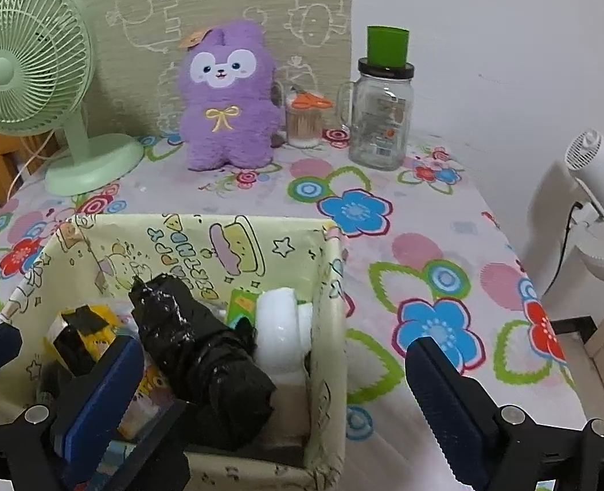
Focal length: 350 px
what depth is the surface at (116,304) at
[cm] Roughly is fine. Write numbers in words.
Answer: Twenty-six centimetres
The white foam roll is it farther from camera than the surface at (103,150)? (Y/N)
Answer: N
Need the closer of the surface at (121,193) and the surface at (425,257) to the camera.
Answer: The surface at (425,257)
